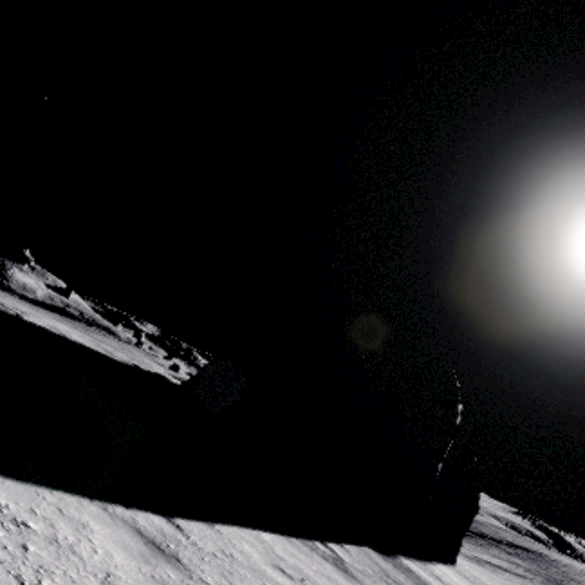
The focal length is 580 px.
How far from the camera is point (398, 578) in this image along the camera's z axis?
504 inches

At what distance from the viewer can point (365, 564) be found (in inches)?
468

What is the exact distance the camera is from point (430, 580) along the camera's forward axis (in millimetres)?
16949

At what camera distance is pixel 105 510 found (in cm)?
538

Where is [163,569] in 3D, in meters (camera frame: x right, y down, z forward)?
(-1.15, 2.52, 4.92)

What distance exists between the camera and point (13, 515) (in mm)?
4094

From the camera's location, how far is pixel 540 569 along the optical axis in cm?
6212

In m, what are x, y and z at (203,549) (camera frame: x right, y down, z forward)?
(-0.99, 2.92, 6.16)

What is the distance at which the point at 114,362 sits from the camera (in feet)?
65.3

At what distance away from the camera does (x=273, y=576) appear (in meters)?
6.87

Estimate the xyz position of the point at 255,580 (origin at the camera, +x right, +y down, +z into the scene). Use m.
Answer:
(-0.42, 3.36, 6.29)

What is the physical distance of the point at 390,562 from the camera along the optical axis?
48.8ft
